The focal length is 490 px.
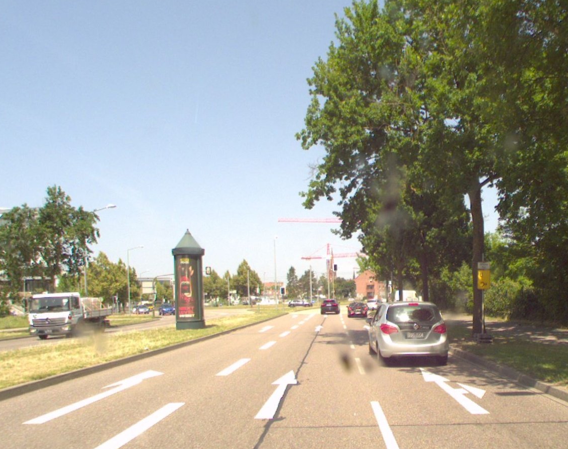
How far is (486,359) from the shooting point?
35.2 feet

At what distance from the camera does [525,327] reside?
67.5ft

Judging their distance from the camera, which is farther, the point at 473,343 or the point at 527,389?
the point at 473,343

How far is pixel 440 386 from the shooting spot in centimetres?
824

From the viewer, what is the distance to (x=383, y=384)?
28.1 feet

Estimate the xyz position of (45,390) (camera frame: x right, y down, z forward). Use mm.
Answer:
(-4216, 2979, 9179)

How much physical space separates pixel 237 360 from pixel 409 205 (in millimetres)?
13491

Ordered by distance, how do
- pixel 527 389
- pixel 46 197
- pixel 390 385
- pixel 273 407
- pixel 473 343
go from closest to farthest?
pixel 273 407 < pixel 527 389 < pixel 390 385 < pixel 473 343 < pixel 46 197

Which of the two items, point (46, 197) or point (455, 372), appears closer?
point (455, 372)

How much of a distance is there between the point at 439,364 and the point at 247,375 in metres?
4.60

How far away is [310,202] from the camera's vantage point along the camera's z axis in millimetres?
20509

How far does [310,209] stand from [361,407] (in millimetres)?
14082

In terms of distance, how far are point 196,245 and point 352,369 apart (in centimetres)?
1791

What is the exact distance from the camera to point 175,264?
27.3 metres

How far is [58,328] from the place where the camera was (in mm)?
29027

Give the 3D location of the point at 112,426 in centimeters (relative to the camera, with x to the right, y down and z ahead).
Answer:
(-215, 254, 629)

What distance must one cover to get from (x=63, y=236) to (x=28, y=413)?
32.7 m

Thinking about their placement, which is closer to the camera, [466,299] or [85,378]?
[85,378]

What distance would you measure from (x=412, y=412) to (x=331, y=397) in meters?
1.64

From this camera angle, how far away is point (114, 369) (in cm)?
1180

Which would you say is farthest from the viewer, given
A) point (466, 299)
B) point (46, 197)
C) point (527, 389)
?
point (46, 197)

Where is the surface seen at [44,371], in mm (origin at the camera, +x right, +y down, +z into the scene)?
(-4824, 3005, 10528)

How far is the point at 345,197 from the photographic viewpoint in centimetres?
2039
